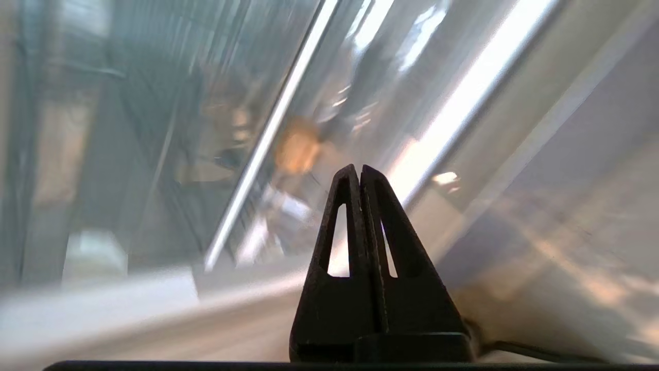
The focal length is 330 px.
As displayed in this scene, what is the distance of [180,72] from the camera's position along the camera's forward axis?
20.4 cm

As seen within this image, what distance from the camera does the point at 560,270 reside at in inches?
37.62

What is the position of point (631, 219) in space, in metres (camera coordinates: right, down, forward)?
(0.787, 0.088, 0.857)

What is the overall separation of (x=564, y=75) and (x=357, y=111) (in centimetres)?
20.0

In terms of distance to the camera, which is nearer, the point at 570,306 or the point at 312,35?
the point at 312,35

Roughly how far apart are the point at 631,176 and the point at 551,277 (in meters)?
0.343

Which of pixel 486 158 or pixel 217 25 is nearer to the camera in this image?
pixel 217 25

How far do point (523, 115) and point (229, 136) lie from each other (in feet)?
0.934

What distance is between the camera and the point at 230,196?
11.19 inches

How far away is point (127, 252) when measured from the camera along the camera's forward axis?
267 millimetres

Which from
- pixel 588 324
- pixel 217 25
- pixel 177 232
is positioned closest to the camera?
pixel 217 25

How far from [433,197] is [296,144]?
0.192 metres

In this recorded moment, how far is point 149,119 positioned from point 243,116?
0.200ft

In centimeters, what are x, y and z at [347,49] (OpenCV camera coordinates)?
(1.4, -10.3, 25.5)

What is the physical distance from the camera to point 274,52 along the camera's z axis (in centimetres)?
22.5

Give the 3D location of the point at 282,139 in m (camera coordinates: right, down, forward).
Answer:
(-0.037, -0.038, 0.276)

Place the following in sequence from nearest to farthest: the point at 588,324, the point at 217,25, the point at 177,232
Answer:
1. the point at 217,25
2. the point at 177,232
3. the point at 588,324

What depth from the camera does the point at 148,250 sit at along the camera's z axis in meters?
0.273

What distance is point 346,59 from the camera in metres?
0.260

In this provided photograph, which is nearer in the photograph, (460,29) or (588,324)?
(460,29)

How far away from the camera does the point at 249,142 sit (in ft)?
0.860

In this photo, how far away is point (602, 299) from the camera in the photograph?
898 millimetres

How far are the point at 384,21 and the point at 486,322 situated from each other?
3.627 ft
